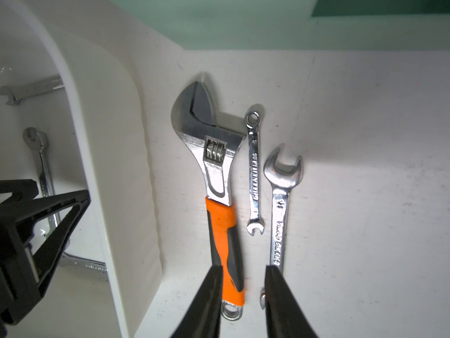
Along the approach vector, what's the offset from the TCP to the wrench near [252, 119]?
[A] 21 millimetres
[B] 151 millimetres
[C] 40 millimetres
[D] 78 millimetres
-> [D] 78 millimetres
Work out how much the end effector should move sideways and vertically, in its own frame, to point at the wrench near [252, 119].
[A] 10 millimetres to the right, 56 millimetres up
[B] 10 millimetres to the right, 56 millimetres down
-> [A] 10 millimetres to the right, 56 millimetres up
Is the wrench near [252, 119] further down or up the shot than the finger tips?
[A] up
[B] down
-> [A] up
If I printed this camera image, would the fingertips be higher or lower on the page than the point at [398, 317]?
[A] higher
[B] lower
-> [A] higher
